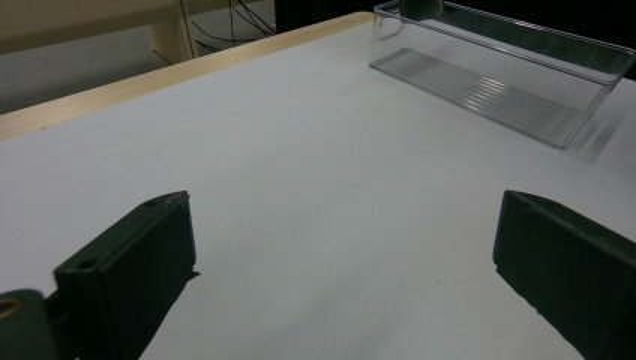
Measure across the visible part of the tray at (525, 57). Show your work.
Physical span ~ 25.2 cm
Edges: (370, 41), (603, 100)
Span in pixels = sqrt((603 - 370)**2 + (100 - 41)**2) = 240 px
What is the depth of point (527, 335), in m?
0.19
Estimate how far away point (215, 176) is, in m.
0.28
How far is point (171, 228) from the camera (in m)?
0.08
